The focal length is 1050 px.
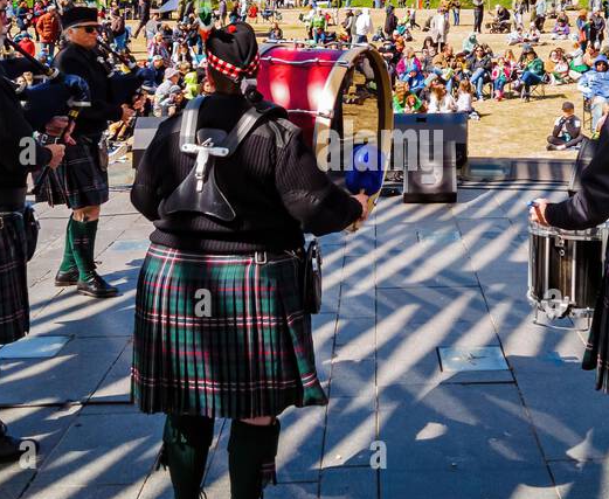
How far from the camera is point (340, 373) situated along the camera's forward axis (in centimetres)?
547

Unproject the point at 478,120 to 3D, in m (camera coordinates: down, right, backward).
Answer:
(-2.25, 3.05, -18.06)

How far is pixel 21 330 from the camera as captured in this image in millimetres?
4449

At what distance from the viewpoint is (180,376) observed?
11.1ft

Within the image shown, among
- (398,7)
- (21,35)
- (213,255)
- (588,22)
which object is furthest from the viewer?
(398,7)

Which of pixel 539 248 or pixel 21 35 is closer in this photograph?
pixel 539 248

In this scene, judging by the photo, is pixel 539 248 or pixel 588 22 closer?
pixel 539 248

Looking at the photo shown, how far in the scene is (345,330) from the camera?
20.5ft

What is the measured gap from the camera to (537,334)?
5963 mm

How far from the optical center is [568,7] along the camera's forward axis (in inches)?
1956

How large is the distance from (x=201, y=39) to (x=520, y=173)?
8.83 m

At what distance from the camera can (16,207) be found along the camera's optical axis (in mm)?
4418

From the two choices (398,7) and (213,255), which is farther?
(398,7)

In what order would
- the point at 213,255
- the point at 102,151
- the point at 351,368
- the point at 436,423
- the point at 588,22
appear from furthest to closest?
the point at 588,22 > the point at 102,151 > the point at 351,368 > the point at 436,423 > the point at 213,255

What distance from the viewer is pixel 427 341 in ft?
19.5

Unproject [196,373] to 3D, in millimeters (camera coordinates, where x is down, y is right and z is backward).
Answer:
(388, -335, -3352)

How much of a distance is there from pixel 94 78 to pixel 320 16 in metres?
20.2

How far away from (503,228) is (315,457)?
512 centimetres

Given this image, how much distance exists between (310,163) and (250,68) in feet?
1.24

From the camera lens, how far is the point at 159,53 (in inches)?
900

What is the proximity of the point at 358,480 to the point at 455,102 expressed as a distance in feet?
48.9

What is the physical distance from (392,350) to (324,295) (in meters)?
1.41

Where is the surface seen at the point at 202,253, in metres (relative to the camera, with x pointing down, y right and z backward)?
(0.01, -0.32, -3.34)
